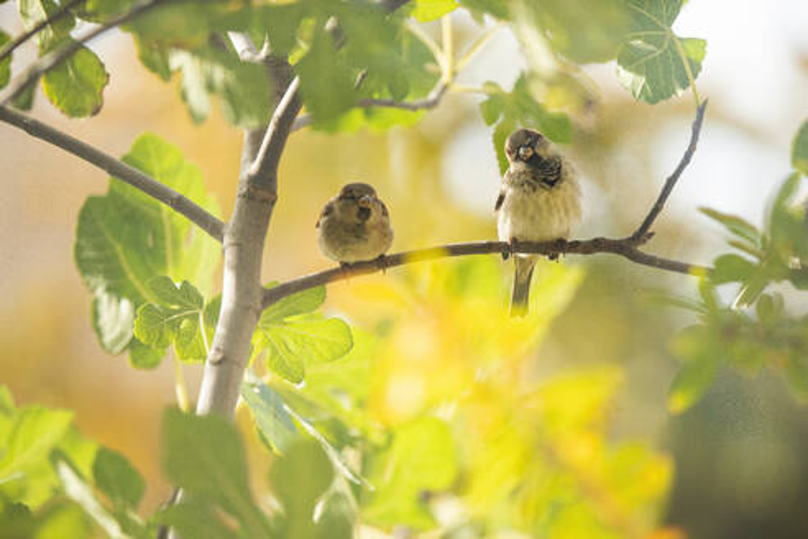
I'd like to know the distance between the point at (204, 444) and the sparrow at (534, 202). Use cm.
51.4 cm
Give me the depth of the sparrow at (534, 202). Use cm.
82.9 cm
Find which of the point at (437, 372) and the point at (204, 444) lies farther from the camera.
The point at (437, 372)
